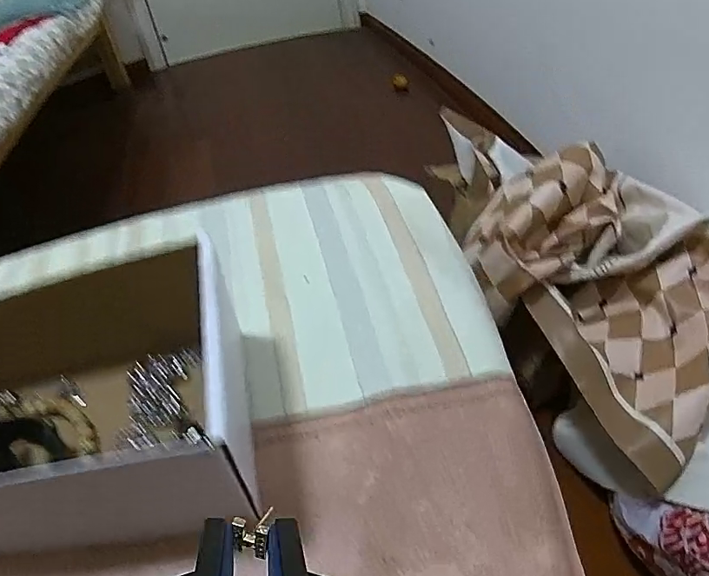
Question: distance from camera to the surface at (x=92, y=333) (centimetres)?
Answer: 26.8 cm

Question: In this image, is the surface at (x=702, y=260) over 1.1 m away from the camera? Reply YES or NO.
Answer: NO

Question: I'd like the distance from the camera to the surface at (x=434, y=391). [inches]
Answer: 10.2 in

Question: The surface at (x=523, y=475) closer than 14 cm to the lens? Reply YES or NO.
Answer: NO

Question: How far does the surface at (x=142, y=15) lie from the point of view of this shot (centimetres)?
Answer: 192.8 cm

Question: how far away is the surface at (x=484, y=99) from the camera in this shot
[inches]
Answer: 54.2 in

